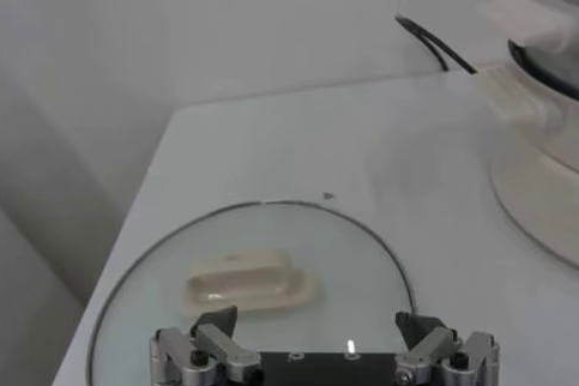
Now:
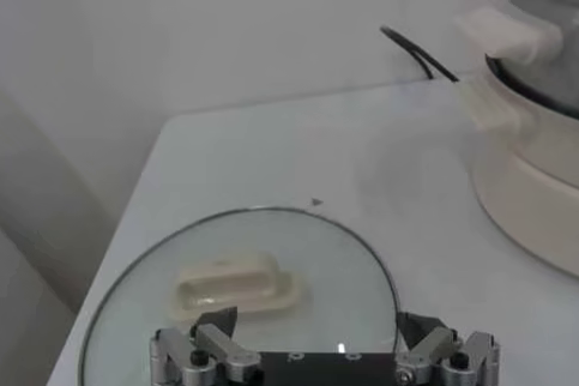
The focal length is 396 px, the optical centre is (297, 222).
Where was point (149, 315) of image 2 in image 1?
[158, 311]
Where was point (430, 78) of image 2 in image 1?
[446, 70]
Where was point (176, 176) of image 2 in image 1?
[185, 169]
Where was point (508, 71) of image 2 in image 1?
[534, 61]
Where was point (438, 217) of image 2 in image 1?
[454, 213]
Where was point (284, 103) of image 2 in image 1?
[295, 95]
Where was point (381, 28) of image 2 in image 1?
[397, 17]
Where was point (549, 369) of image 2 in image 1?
[572, 372]
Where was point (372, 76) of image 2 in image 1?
[385, 67]
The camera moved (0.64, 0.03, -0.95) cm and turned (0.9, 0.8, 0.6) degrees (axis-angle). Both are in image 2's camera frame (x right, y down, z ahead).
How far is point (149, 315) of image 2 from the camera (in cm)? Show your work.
In image 1: (158, 311)
Lens distortion: small
Corrected for the turn = (158, 311) rotated by (-0.9, -0.8, -0.6) degrees = (152, 320)
Disparity in y = 320 − 315 = 5 px, too small to triangulate
Depth by eye ≈ 36.9 cm
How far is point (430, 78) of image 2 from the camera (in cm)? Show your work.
In image 1: (446, 70)
Lens distortion: small
Corrected for the turn = (446, 70) rotated by (-0.9, -0.8, -0.6) degrees = (437, 76)
Disparity in x = 437 − 430 = 7 px, too small to triangulate
Depth by eye ≈ 66.6 cm
